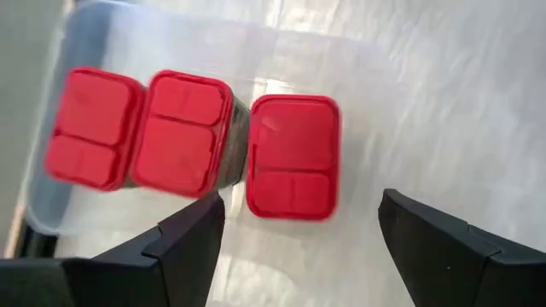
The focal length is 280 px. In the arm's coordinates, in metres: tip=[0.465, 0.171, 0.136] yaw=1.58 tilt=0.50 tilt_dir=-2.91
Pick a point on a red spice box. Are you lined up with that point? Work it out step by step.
Red spice box: at (190, 150)
Spot straight below the gripper: (303, 202)
Offset right in the image: about -0.058 m
Offset up in the image: about 0.027 m
Image right, in the arm's axes = (cos(yaw), sin(yaw)) = (cos(1.58), sin(1.58)) = (-0.009, 1.000)
Image up, in the arm's axes = (-sin(yaw), cos(yaw)) = (-1.000, -0.009)
Move = offset right * image right + offset up * image up = -0.058 * (-0.009, 1.000) + 0.027 * (-1.000, -0.009) = (-0.026, -0.058) m
New position = tip + move = (0.465, 0.171) + (-0.026, -0.058) = (0.439, 0.113) m
Length of the move = sqrt((-0.026)^2 + (-0.058)^2) = 0.064 m
Lined up (within 0.02 m)? 0.064 >= 0.02, so no
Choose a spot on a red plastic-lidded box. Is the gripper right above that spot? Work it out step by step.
Red plastic-lidded box: at (294, 119)
Spot straight below the gripper: (303, 202)
Offset right in the image: about -0.004 m
Offset up in the image: about 0.042 m
Image right, in the arm's axes = (cos(yaw), sin(yaw)) = (cos(1.58), sin(1.58)) = (-0.009, 1.000)
Image up, in the arm's axes = (-sin(yaw), cos(yaw)) = (-1.000, -0.009)
Move = offset right * image right + offset up * image up = -0.004 * (-0.009, 1.000) + 0.042 * (-1.000, -0.009) = (-0.042, -0.004) m
New position = tip + move = (0.465, 0.171) + (-0.042, -0.004) = (0.423, 0.167) m
Length of the move = sqrt((-0.042)^2 + (-0.004)^2) = 0.042 m
Lined up (within 0.02 m)? 0.042 >= 0.02, so no
